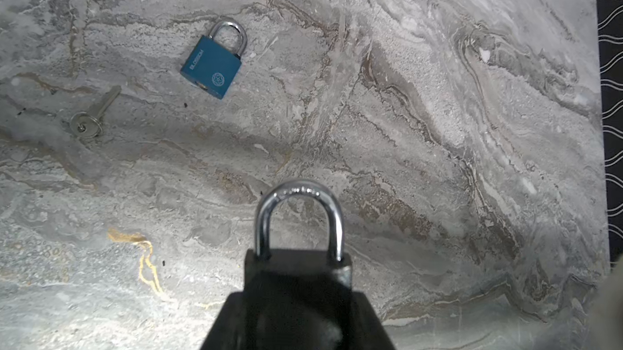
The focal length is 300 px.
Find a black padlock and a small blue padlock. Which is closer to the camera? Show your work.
Black padlock: pixel (295, 281), depth ≈ 8.4 cm
Small blue padlock: pixel (213, 64), depth ≈ 24.0 cm
Depths: 8.4 < 24.0
Closer: black padlock
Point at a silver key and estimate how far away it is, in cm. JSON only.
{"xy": [85, 123], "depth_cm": 21.4}
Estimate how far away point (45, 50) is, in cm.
20.8
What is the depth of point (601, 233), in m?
0.468
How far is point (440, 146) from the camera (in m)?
0.349
